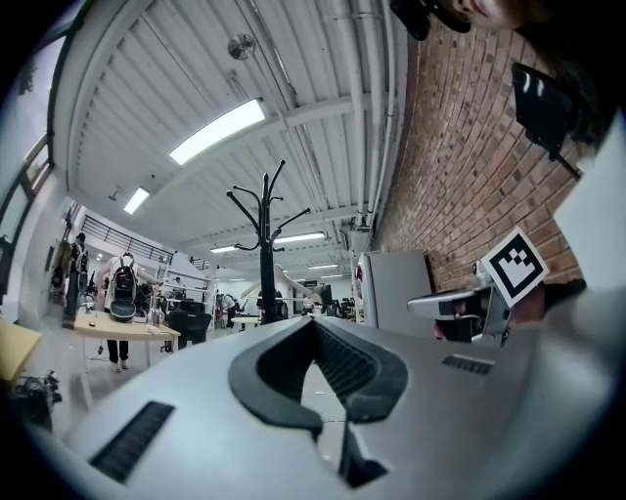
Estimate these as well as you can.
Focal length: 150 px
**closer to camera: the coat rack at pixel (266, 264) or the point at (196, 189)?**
the coat rack at pixel (266, 264)

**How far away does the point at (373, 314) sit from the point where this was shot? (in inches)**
41.1 in

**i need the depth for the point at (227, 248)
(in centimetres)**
351.6 cm

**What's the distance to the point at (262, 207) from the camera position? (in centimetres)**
62.2 cm

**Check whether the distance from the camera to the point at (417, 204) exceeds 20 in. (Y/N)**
Y

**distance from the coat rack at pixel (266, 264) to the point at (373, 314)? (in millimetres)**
933 mm

